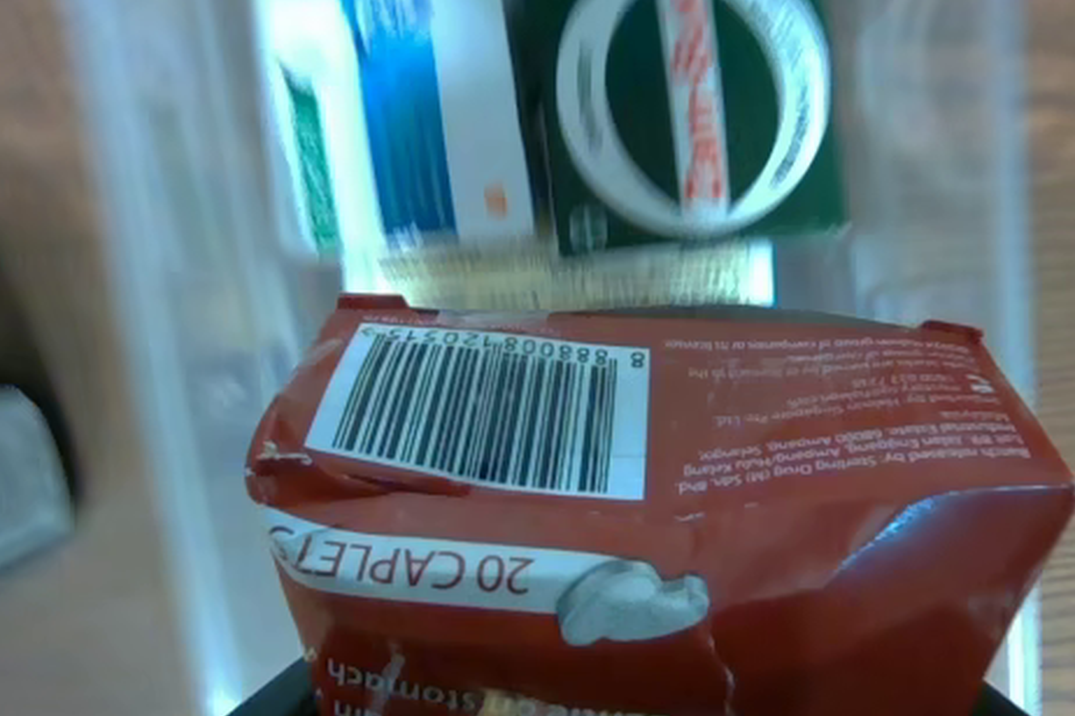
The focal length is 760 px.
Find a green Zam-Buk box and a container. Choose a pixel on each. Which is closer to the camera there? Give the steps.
Green Zam-Buk box: pixel (685, 91), depth ~ 14.4 cm
Container: pixel (226, 296), depth ~ 19.5 cm
Depths: 14.4 < 19.5
Closer: green Zam-Buk box
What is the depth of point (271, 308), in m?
0.20
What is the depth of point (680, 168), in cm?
14.7
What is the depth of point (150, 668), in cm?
20.7
